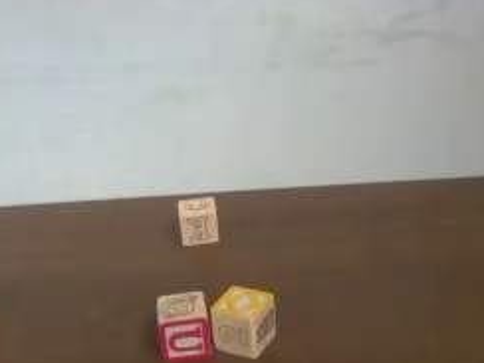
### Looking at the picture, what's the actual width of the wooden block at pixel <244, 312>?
It's about 3.9 centimetres across.

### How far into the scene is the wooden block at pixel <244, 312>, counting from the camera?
It's about 39.0 centimetres away.

